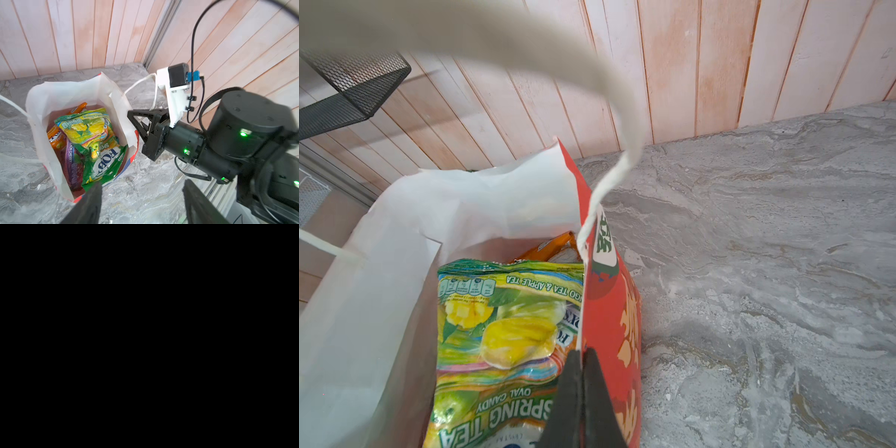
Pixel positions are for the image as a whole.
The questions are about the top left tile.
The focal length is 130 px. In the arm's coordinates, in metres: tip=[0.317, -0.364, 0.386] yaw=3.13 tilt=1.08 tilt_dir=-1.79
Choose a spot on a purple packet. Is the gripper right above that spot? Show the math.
Purple packet: pixel (72, 161)
Going straight down, the gripper lands at: (96, 200)
Gap right in the image ≈ -0.073 m
Gap up in the image ≈ 0.059 m
Image right, in the arm's axes = (cos(yaw), sin(yaw)) = (cos(3.13), sin(3.13)) = (-1.000, 0.012)
Image up, in the arm's axes = (-sin(yaw), cos(yaw)) = (-0.012, -1.000)
Move = gap right × image right + gap up × image up = -0.073 × (-1.000, 0.012) + 0.059 × (-0.012, -1.000) = (0.072, -0.060) m
Goal = tip + move = (0.317, -0.364) + (0.072, -0.060) = (0.389, -0.424) m
Distance to move = √(0.072² + (-0.060)²) = 0.094 m
Lined up (within 0.02 m)? 0.094 ≥ 0.02, so no
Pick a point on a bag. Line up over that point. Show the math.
Bag: pixel (45, 93)
Going straight down, the gripper lands at: (96, 200)
Gap right in the image ≈ -0.143 m
Gap up in the image ≈ 0.154 m
Image right, in the arm's axes = (cos(yaw), sin(yaw)) = (cos(3.13), sin(3.13)) = (-1.000, 0.012)
Image up, in the arm's axes = (-sin(yaw), cos(yaw)) = (-0.012, -1.000)
Move = gap right × image right + gap up × image up = -0.143 × (-1.000, 0.012) + 0.154 × (-0.012, -1.000) = (0.141, -0.156) m
Goal = tip + move = (0.317, -0.364) + (0.141, -0.156) = (0.458, -0.520) m
Distance to move = √(0.141² + (-0.156)²) = 0.210 m
Lined up to begin with (within 0.02 m)? 0.210 ≥ 0.02, so no
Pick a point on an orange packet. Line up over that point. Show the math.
Orange packet: pixel (57, 136)
Going straight down, the gripper lands at: (96, 200)
Gap right in the image ≈ -0.113 m
Gap up in the image ≈ 0.102 m
Image right, in the arm's axes = (cos(yaw), sin(yaw)) = (cos(3.13), sin(3.13)) = (-1.000, 0.012)
Image up, in the arm's axes = (-sin(yaw), cos(yaw)) = (-0.012, -1.000)
Move = gap right × image right + gap up × image up = -0.113 × (-1.000, 0.012) + 0.102 × (-0.012, -1.000) = (0.112, -0.103) m
Goal = tip + move = (0.317, -0.364) + (0.112, -0.103) = (0.429, -0.467) m
Distance to move = √(0.112² + (-0.103)²) = 0.152 m
Lined up to begin with (within 0.02 m)? 0.152 ≥ 0.02, so no
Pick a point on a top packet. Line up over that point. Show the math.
Top packet: pixel (93, 139)
Going straight down, the gripper lands at: (96, 200)
Gap right in the image ≈ -0.042 m
Gap up in the image ≈ 0.095 m
Image right, in the arm's axes = (cos(yaw), sin(yaw)) = (cos(3.13), sin(3.13)) = (-1.000, 0.012)
Image up, in the arm's axes = (-sin(yaw), cos(yaw)) = (-0.012, -1.000)
Move = gap right × image right + gap up × image up = -0.042 × (-1.000, 0.012) + 0.095 × (-0.012, -1.000) = (0.041, -0.096) m
Goal = tip + move = (0.317, -0.364) + (0.041, -0.096) = (0.358, -0.460) m
Distance to move = √(0.041² + (-0.096)²) = 0.104 m
Lined up to begin with (within 0.02 m)? 0.104 ≥ 0.02, so no
